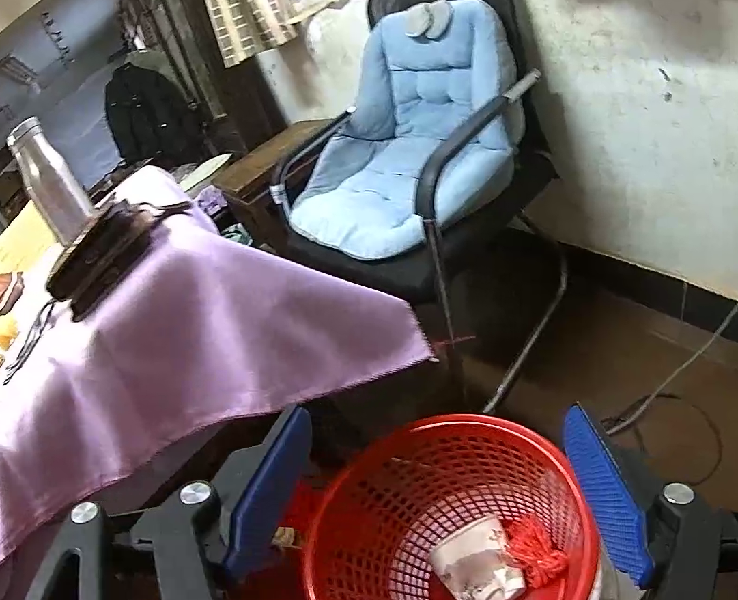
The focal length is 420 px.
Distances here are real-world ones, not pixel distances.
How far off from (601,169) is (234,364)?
851mm

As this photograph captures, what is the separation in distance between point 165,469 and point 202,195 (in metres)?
1.880

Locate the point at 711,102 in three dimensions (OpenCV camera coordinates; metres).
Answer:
(0.558, -0.342, 0.470)

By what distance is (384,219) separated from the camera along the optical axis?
76.1cm

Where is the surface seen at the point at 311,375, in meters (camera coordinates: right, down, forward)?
(-0.037, 0.047, 0.260)

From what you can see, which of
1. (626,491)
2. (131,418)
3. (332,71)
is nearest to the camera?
(626,491)

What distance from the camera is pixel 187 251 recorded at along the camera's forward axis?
231mm

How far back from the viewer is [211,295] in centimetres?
23.8

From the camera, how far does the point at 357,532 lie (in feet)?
1.011

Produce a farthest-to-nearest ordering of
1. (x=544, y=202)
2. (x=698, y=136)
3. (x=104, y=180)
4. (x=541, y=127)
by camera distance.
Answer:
(x=104, y=180)
(x=544, y=202)
(x=541, y=127)
(x=698, y=136)

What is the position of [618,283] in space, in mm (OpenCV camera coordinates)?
(631, -43, 931)

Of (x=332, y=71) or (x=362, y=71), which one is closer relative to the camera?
(x=362, y=71)

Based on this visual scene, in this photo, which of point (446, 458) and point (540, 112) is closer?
point (446, 458)

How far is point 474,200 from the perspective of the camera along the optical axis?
68.0 cm

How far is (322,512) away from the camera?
280 mm

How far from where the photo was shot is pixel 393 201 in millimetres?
810

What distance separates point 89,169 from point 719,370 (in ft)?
16.667

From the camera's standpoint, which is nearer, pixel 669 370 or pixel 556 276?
pixel 669 370

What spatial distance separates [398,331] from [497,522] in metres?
0.203

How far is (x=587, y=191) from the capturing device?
33.44 inches

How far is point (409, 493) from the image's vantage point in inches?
13.40

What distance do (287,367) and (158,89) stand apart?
8.777 feet

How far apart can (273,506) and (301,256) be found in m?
0.841
